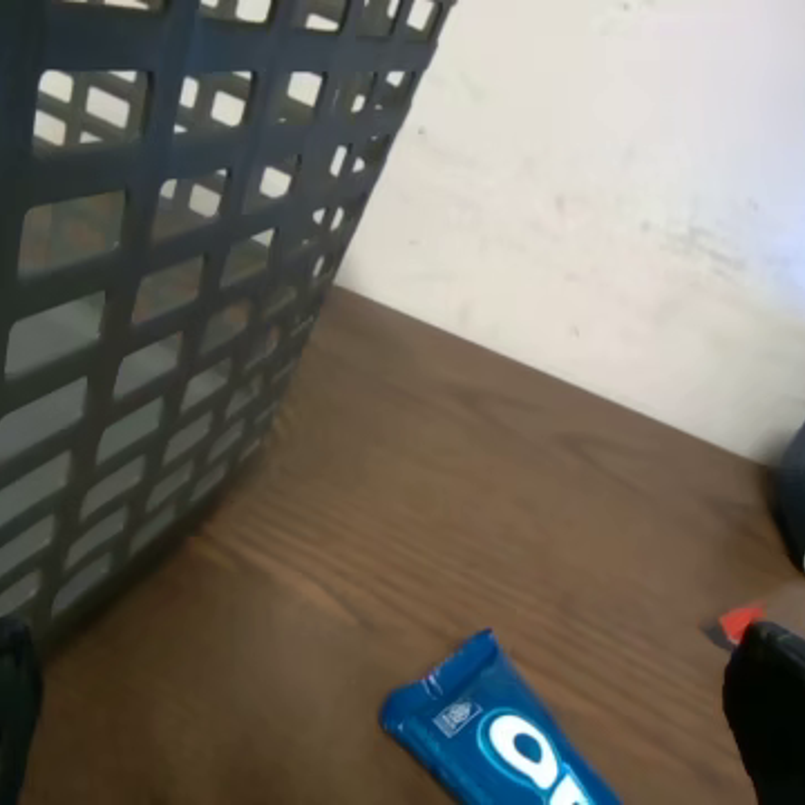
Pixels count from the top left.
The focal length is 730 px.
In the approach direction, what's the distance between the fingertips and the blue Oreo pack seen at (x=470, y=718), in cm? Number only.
12.2

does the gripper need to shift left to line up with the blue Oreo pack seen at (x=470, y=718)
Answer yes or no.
No

